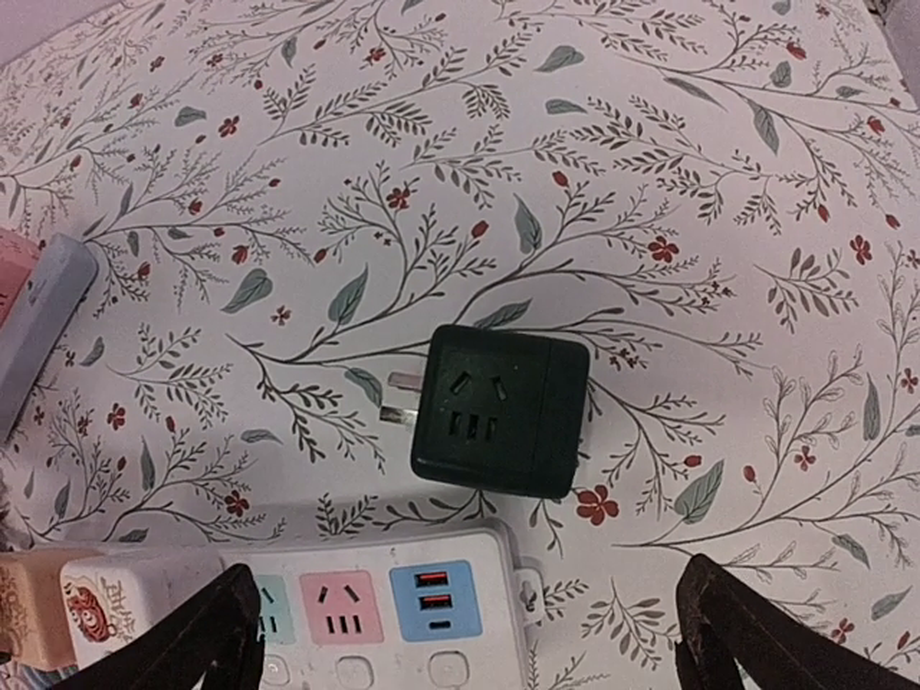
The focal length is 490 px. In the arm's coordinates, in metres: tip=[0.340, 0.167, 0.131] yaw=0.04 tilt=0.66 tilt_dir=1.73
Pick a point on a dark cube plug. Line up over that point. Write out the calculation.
Dark cube plug: pixel (503, 394)
Where the gripper would land: (488, 529)
Offset right in the image ≈ 0.008 m
Offset up in the image ≈ 0.050 m
Image right, in the arm's axes = (cos(yaw), sin(yaw)) = (cos(0.04), sin(0.04)) = (0.999, 0.040)
Image up, in the arm's axes = (-sin(yaw), cos(yaw)) = (-0.040, 0.999)
Move = offset right * image right + offset up * image up = 0.008 * (0.999, 0.040) + 0.050 * (-0.040, 0.999) = (0.006, 0.050) m
Target = tip + move = (0.340, 0.167) + (0.006, 0.050) = (0.346, 0.217) m
Distance to move = sqrt(0.006^2 + 0.050^2) = 0.050 m
Lined up before moving (within 0.02 m)? 0.050 >= 0.02, so no
